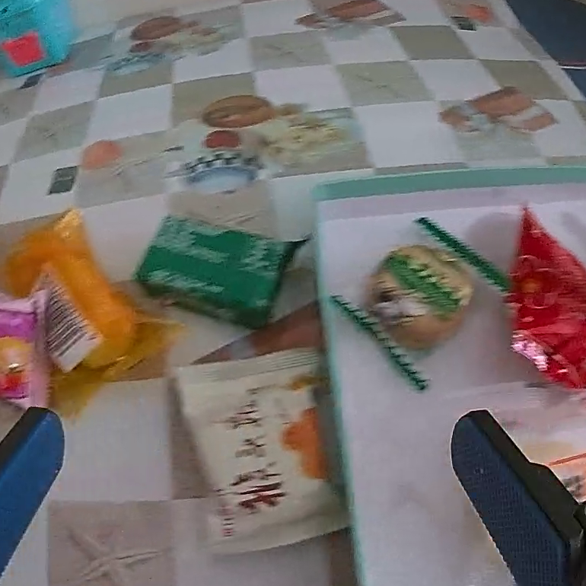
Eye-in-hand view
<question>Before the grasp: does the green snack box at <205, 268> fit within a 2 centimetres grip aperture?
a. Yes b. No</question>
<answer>b. No</answer>
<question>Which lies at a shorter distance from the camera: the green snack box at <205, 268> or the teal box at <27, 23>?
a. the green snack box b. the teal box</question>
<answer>a. the green snack box</answer>
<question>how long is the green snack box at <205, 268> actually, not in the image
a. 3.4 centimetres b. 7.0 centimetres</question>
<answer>b. 7.0 centimetres</answer>
